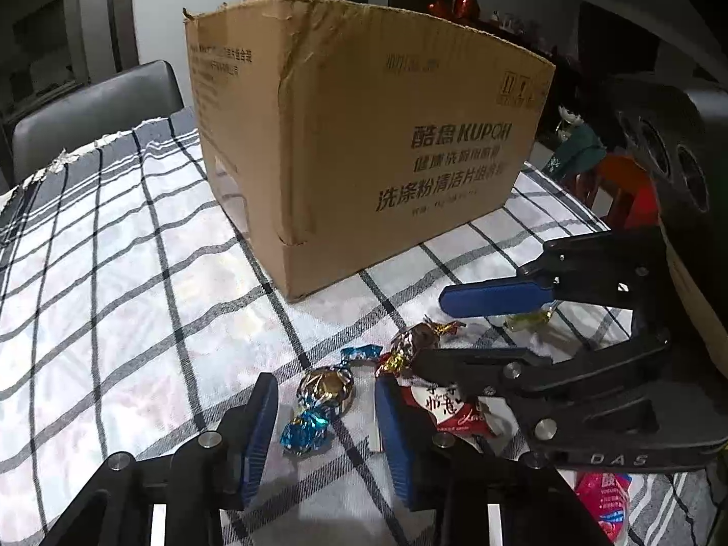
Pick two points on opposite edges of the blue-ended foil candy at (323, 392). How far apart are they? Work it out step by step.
Actual size ≈ 2.5 cm
Edge pixels: (301, 379), (349, 407)
Size in the image = √((349 - 301)² + (407 - 379)²) = 56 px
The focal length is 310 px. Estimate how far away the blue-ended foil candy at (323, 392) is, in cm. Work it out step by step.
Distance from the camera = focal length · actual size / size in the image = 310 · 2.5 / 56 = 13.8 cm
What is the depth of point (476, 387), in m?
0.106
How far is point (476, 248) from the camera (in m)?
0.219
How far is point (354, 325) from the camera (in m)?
0.171
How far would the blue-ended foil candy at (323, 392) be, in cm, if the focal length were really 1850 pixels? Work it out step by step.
Distance from the camera = focal length · actual size / size in the image = 1850 · 2.5 / 56 = 82.6 cm
